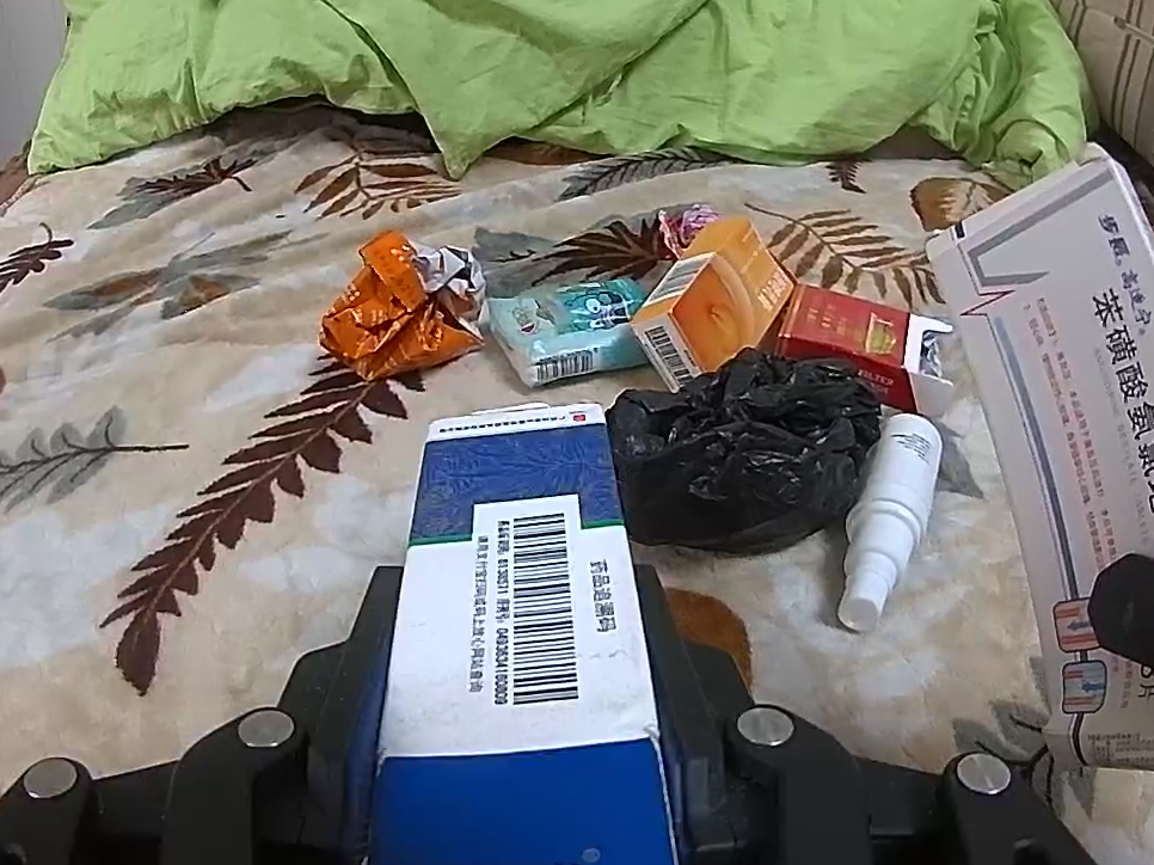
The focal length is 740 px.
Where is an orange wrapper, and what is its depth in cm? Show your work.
Location: (394, 319)
Edge pixels: (388, 376), (424, 247)
Size in the image = √((424 − 388)² + (376 − 247)²) = 134 px
Physical size ≈ 5.9 cm
Distance = focal length × physical size ÷ size in the image = 740 × 5.9 ÷ 134 = 32.6 cm
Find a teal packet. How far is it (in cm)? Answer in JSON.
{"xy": [568, 331], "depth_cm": 32.8}
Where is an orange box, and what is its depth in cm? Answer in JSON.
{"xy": [711, 307], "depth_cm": 31.2}
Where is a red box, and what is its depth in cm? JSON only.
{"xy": [860, 337], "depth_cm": 32.7}
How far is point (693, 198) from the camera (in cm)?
50.7
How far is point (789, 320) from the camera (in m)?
0.328
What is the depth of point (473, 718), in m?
0.084
